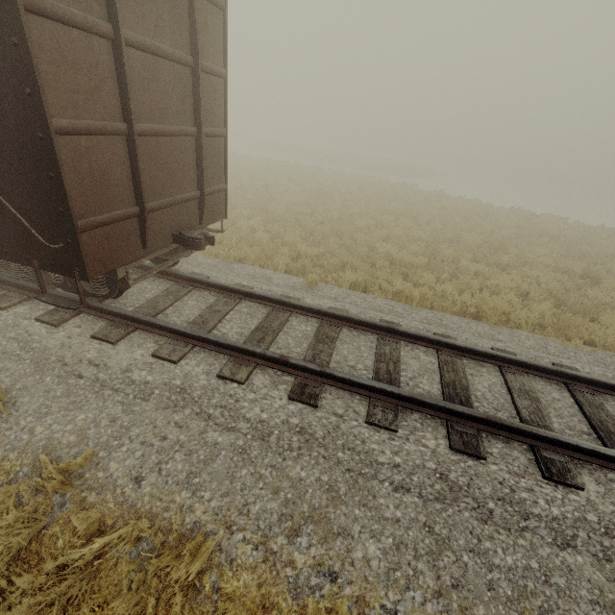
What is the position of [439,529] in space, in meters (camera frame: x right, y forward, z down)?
(1.26, 2.94, 2.12)

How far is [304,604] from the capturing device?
2479 mm

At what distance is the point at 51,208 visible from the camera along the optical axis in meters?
3.18

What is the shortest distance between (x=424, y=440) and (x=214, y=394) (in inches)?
102

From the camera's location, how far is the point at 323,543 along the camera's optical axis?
9.00 feet

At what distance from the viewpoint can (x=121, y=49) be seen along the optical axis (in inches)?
125

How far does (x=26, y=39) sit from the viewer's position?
2451 mm

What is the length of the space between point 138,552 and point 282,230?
9.51 m

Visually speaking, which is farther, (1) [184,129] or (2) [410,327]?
(2) [410,327]

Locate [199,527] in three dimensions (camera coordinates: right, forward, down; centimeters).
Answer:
(-97, 277, 198)

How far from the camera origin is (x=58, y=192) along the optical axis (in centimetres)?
306

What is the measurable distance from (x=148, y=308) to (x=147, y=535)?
3.39 meters

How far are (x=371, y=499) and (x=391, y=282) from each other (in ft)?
20.4

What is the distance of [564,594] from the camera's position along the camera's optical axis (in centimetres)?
262

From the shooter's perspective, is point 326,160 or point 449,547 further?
point 326,160

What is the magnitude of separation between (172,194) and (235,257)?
3.27 meters

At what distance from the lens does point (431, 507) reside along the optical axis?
311cm

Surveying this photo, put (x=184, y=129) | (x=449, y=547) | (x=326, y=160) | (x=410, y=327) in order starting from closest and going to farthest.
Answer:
(x=449, y=547)
(x=184, y=129)
(x=410, y=327)
(x=326, y=160)

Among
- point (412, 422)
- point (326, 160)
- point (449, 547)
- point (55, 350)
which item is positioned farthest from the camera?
point (326, 160)

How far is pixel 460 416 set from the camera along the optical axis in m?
3.85

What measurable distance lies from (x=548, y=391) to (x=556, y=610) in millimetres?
2958

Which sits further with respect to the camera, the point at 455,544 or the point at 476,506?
the point at 476,506
